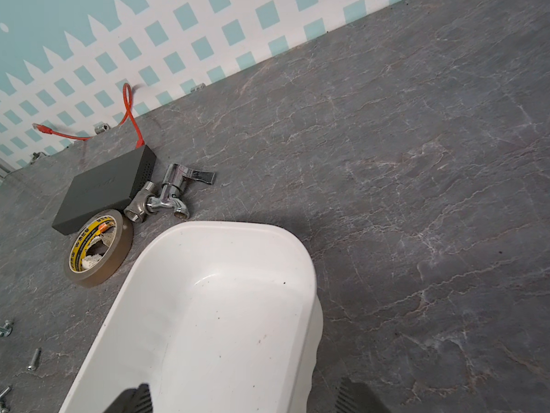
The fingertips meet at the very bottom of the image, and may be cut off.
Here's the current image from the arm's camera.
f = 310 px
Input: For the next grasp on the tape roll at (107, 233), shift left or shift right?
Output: left
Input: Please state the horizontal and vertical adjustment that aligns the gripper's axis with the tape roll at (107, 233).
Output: left by 18.6cm, then down by 9.7cm
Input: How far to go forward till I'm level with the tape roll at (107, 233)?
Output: 31.0cm
